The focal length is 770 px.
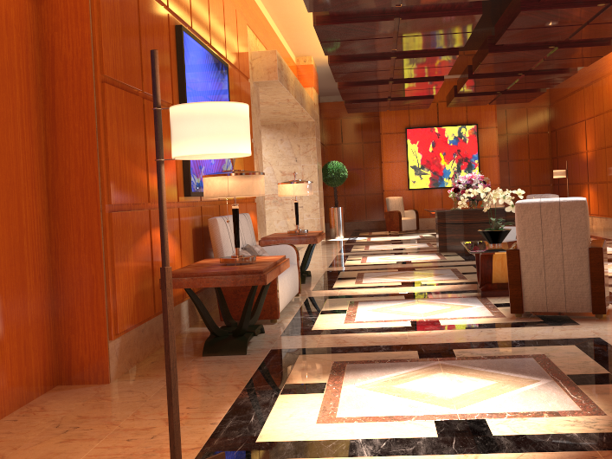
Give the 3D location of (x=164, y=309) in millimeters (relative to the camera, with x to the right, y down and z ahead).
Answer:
(-540, 304, 2941)

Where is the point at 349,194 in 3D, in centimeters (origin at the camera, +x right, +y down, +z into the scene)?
(134, -109, 2372)

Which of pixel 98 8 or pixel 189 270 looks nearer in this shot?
pixel 98 8

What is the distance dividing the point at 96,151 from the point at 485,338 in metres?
2.96

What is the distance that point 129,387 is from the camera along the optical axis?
460 centimetres

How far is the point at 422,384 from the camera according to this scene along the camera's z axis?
426cm

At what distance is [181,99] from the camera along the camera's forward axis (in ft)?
21.2

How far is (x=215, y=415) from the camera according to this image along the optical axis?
3899 millimetres

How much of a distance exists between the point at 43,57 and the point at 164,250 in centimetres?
233

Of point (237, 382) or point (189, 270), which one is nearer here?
point (237, 382)

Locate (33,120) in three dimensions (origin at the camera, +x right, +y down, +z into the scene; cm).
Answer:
(-162, -64, 456)

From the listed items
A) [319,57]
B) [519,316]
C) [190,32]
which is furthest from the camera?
[319,57]

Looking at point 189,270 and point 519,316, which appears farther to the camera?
point 519,316

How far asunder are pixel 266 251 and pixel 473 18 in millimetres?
4357

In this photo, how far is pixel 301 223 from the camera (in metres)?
17.0

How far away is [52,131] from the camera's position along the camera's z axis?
4689 mm

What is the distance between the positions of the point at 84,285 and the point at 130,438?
139 centimetres

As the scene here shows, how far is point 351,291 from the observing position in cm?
856

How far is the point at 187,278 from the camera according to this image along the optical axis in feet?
16.9

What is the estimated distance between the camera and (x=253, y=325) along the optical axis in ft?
19.7

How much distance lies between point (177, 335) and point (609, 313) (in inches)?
138

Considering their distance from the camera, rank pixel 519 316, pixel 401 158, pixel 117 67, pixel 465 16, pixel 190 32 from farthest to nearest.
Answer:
1. pixel 401 158
2. pixel 465 16
3. pixel 190 32
4. pixel 519 316
5. pixel 117 67

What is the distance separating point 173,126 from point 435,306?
4.74 metres
